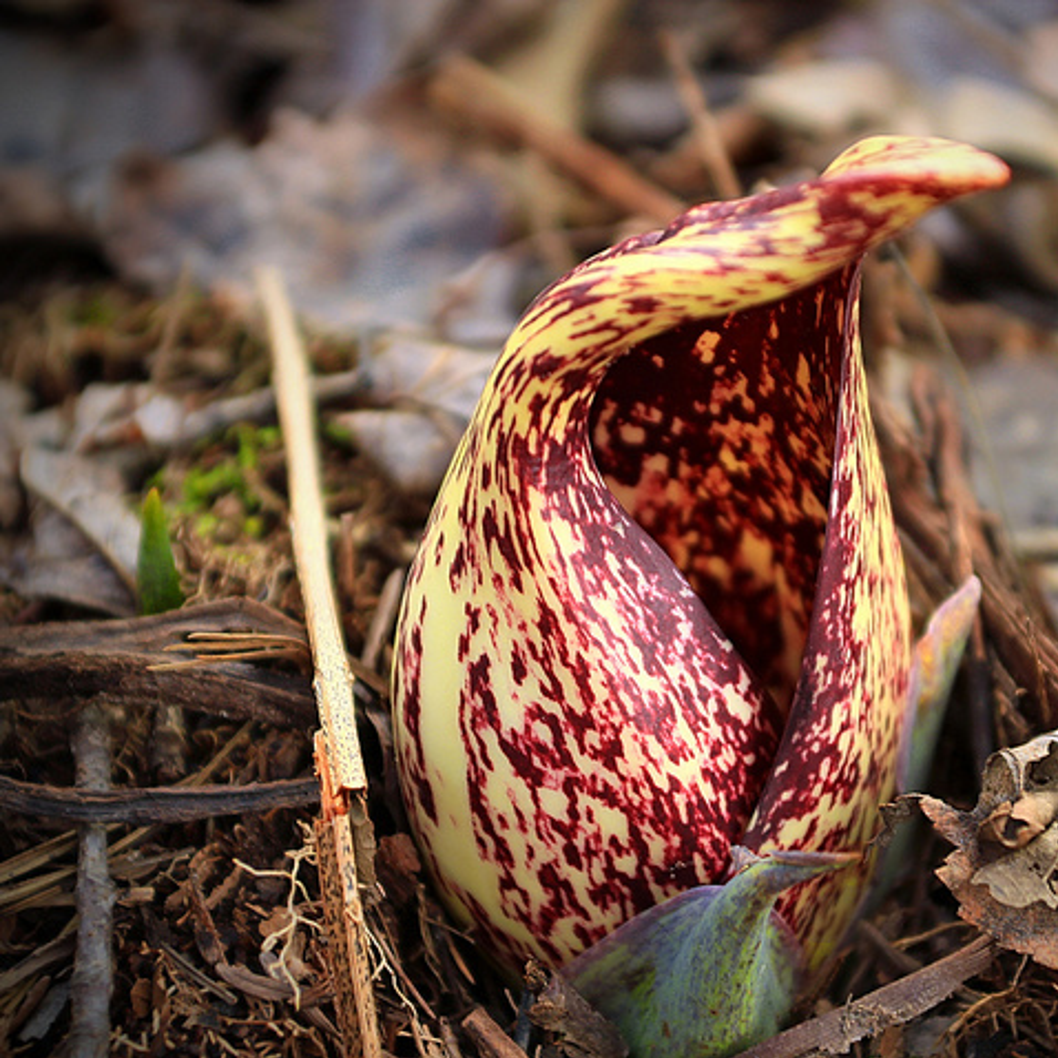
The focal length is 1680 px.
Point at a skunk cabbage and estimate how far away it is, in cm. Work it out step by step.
Position in the image: (671, 583)
Endpoints: (558, 961), (857, 144)
Apparent size = sqrt((857 - 558)^2 + (961 - 144)^2) = 870 px
Real size: about 10.7 cm
Distance from the camera = focal length * real size / apparent size = 1680 * 10.7 / 870 = 20.7 cm
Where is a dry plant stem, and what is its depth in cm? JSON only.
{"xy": [826, 1036], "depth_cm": 20.9}
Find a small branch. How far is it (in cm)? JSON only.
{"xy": [330, 733], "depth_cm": 20.9}
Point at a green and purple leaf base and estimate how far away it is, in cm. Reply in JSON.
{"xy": [700, 972], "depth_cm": 20.3}
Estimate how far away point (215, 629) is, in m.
0.23
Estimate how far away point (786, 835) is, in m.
0.20
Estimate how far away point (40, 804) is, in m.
0.21
